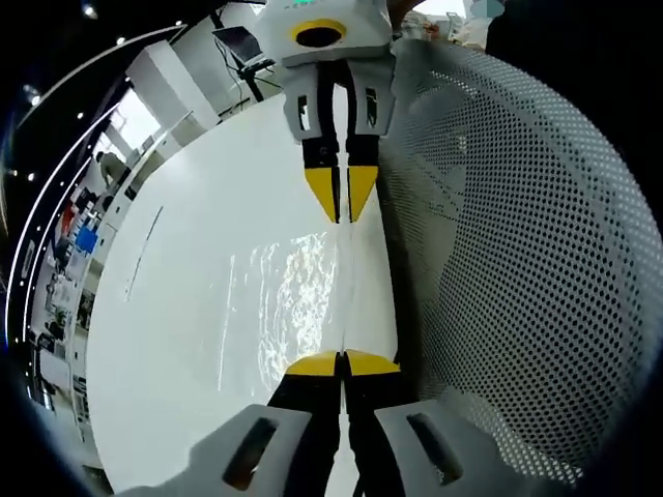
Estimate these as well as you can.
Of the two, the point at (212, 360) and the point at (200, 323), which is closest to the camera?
the point at (212, 360)
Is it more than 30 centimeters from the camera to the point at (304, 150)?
no
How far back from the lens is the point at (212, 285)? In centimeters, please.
25.4 centimeters
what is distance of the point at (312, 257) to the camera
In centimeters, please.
22.7 centimeters
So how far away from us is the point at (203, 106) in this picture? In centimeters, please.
295.2 centimeters
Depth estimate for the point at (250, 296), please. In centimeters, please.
22.7 centimeters
